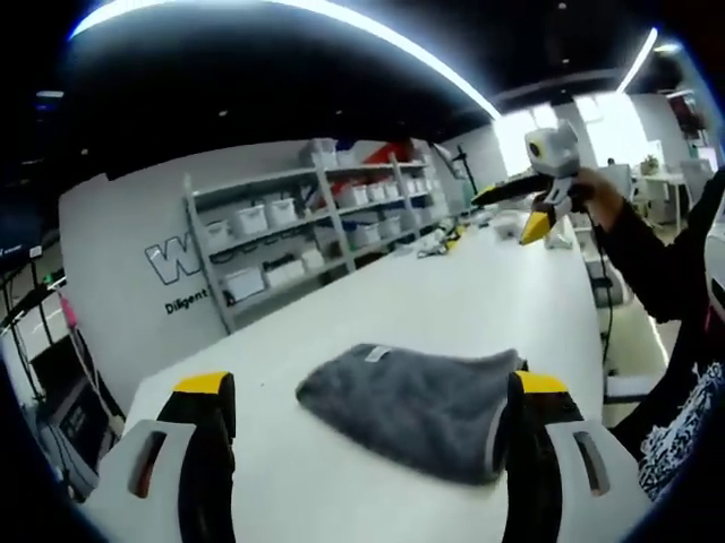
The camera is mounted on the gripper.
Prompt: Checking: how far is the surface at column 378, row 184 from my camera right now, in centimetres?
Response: Approx. 333.0 cm

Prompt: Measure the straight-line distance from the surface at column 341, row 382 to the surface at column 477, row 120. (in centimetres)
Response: Approx. 618.0 cm

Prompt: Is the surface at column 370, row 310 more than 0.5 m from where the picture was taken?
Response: Yes

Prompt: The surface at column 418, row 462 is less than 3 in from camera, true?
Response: No

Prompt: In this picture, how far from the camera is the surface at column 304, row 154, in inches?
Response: Approx. 110.9 in

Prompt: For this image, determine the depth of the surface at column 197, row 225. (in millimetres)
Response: Approx. 1666 mm

